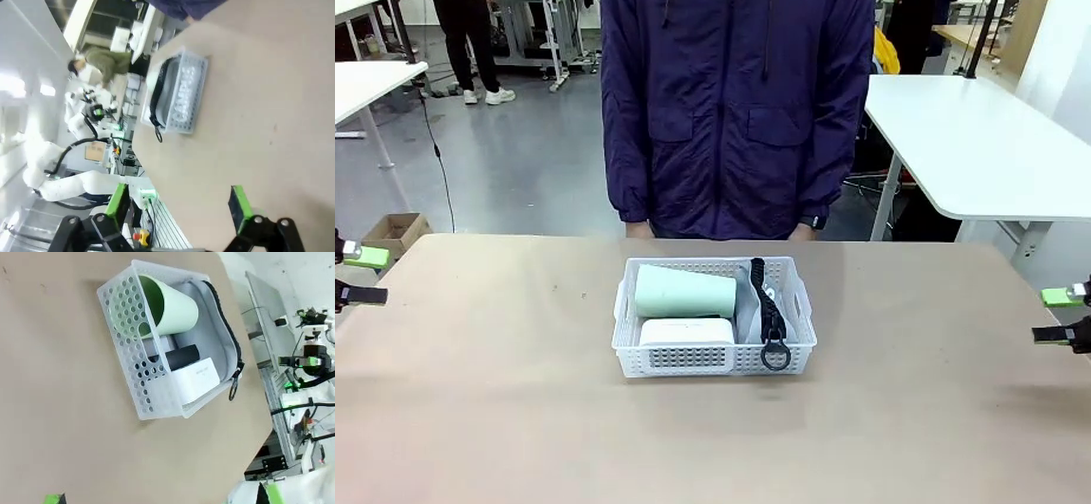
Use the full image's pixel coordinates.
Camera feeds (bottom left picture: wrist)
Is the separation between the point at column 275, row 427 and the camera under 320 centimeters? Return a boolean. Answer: true
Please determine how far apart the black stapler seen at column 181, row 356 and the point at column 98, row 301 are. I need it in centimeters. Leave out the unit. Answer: 14.6
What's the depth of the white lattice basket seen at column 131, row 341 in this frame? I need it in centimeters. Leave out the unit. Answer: 45.2
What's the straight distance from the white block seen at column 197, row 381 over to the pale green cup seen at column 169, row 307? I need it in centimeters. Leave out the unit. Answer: 11.3
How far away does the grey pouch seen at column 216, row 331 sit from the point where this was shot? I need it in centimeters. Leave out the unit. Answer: 59.9
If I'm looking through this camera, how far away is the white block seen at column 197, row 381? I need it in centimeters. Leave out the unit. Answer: 49.6
